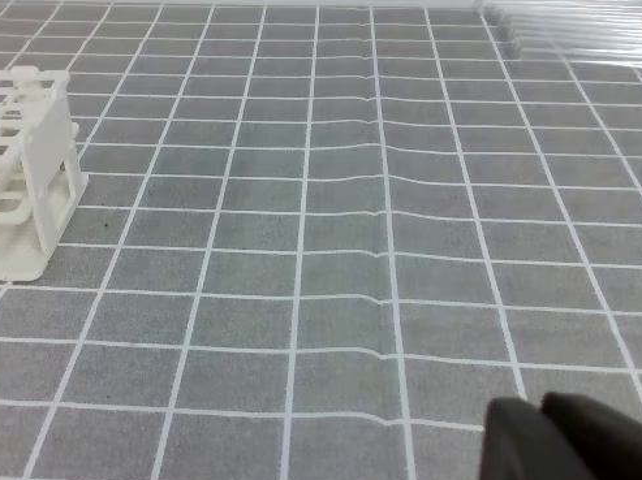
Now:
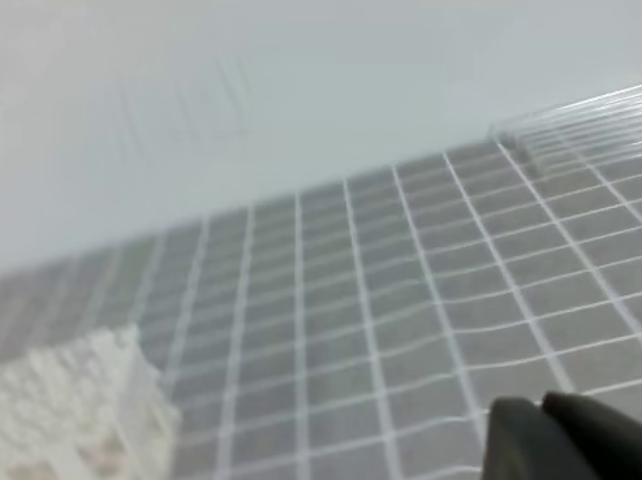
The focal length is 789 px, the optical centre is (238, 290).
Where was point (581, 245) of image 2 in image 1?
[536, 130]
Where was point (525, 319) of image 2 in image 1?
[463, 182]
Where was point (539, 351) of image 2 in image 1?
[469, 215]
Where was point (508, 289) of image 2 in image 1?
[454, 152]
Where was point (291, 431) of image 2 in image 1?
[200, 224]
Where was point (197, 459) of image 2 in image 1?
[96, 227]
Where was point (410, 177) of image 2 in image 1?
[386, 24]
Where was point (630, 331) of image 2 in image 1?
[562, 218]
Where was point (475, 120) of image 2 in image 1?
out of view
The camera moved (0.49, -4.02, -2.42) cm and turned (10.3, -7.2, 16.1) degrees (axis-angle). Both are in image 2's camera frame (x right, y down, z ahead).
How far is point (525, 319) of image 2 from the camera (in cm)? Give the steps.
Same point in image 1: (463, 182)
Lens distortion: small
Corrected for the turn = (463, 182) rotated by (-10.3, 7.2, -16.1) degrees = (549, 248)
Disparity in y = 248 - 319 = -71 px
Pixels from centre = 248 - 290 = -42 px
Depth = (focal length · move down - pixels from centre · move ahead) / disparity = (789 · (-4.02) - (-42) · (-2.42)) / (-71) = (-3171.78 - 101.64) / (-71) = -3273.42 / (-71) = 46.1 cm
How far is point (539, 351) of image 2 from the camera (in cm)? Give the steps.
Same point in image 1: (469, 215)
Lens distortion: small
Corrected for the turn = (469, 215) rotated by (-10.3, 7.2, -16.1) degrees = (566, 278)
Disparity in y = 278 - 351 = -73 px
Pixels from centre = 278 - 290 = -12 px
Depth = (focal length · move down - pixels from centre · move ahead) / disparity = (789 · (-4.02) - (-12) · (-2.42)) / (-73) = (-3171.78 - 29.04) / (-73) = -3200.82 / (-73) = 43.8 cm
